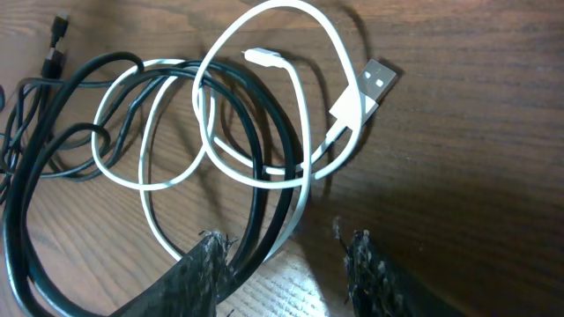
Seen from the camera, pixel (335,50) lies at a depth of 124mm.
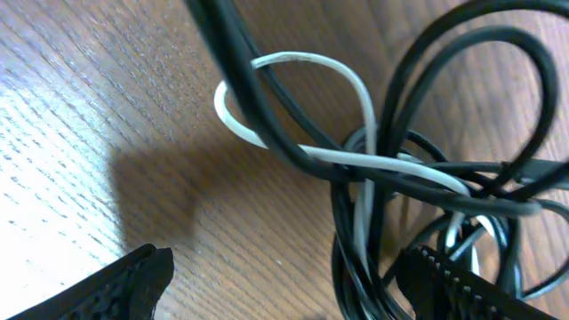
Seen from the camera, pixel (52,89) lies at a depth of 88mm.
